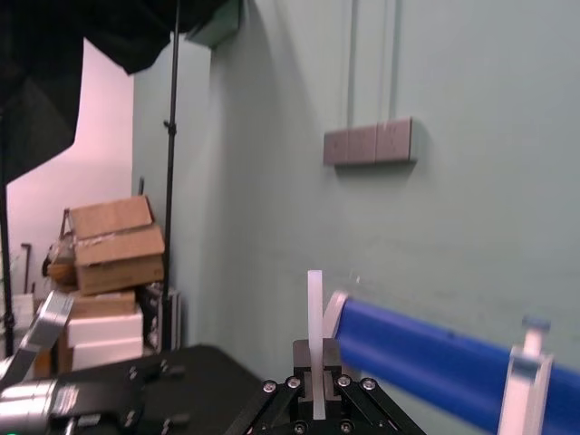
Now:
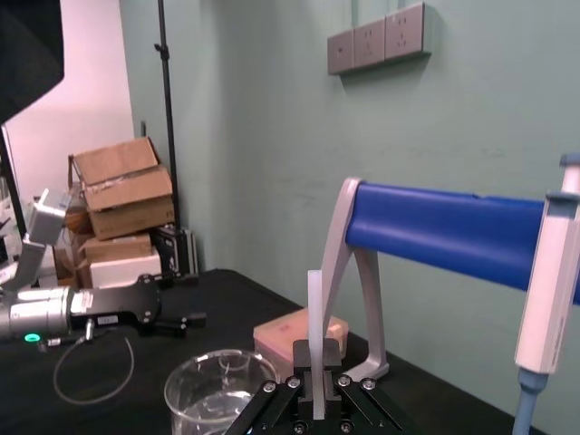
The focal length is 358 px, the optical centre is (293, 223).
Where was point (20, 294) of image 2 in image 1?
[6, 391]
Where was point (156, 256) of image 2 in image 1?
[139, 315]
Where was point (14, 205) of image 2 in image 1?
[4, 262]
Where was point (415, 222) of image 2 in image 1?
[396, 349]
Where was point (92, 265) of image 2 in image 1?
[72, 322]
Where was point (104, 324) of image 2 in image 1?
[85, 424]
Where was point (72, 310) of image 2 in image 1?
[55, 408]
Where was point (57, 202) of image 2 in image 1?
[59, 308]
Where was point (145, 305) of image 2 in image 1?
[128, 404]
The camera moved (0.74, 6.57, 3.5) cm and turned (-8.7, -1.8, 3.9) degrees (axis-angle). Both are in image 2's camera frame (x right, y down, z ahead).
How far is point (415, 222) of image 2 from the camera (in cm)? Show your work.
Match in image 1: (396, 349)
Lens distortion: small
Corrected for the turn = (396, 349) rotated by (8.7, 1.8, -3.9) degrees = (410, 284)
Shift in y = 284 - 222 = 62 px
Pixels from centre = 284 - 223 = 61 px
Depth = (focal length * move down - pixels from centre * move ahead) / shift = (358 * 6.57 - 61 * 3.5) / 62 = (2352.06 - 213.5) / 62 = 2138.56 / 62 = 34.5 cm
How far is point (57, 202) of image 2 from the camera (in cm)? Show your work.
Match in image 1: (59, 308)
Lens distortion: small
Corrected for the turn = (59, 308) rotated by (8.7, 1.8, -3.9) degrees = (85, 266)
Shift in y = 266 - 202 = 64 px
Pixels from centre = 266 - 223 = 43 px
Depth = (focal length * move down - pixels from centre * move ahead) / shift = (358 * 6.57 - 43 * 3.5) / 64 = (2352.06 - 150.5) / 64 = 2201.56 / 64 = 34.4 cm
